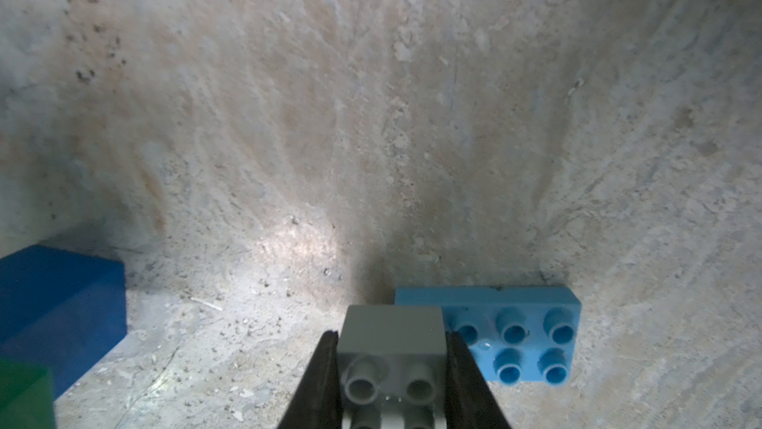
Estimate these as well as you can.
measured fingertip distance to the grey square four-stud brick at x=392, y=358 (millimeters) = 15
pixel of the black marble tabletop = not in the image
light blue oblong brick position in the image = x=509, y=339
